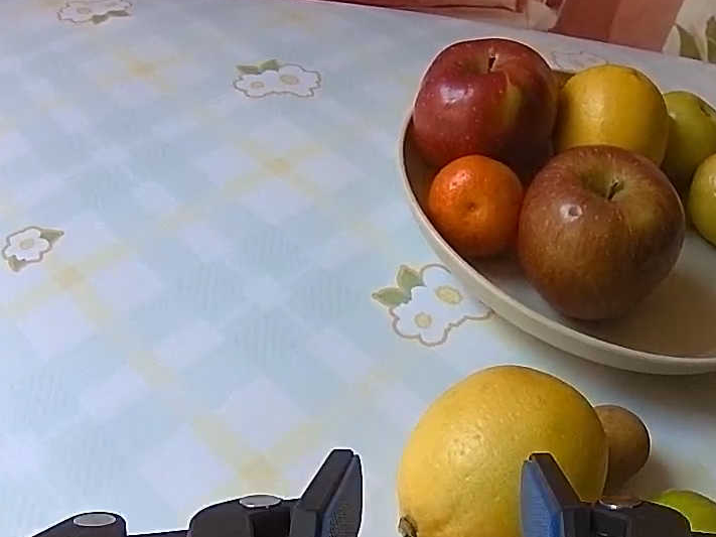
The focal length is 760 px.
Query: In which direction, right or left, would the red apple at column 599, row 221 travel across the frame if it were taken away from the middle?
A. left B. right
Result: B
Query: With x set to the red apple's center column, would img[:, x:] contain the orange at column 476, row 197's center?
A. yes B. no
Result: B
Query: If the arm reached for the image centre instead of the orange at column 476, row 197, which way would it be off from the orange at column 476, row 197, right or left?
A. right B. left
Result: B
